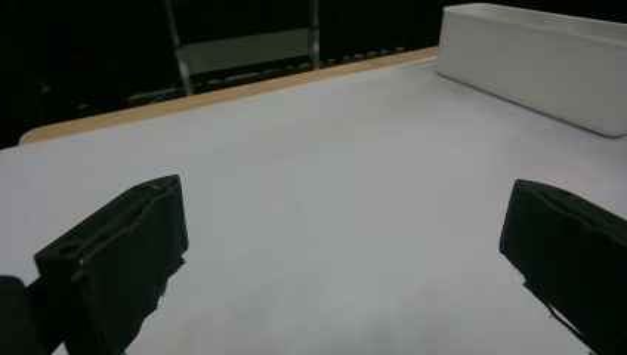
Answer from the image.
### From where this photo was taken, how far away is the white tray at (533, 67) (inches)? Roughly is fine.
About 15 in

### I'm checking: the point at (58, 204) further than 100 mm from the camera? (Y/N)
Y

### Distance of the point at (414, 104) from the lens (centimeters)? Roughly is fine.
About 43 cm

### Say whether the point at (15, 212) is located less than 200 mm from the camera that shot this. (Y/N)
N

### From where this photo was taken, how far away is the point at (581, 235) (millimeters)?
About 67 mm

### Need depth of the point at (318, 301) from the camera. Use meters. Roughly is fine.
About 0.20 m

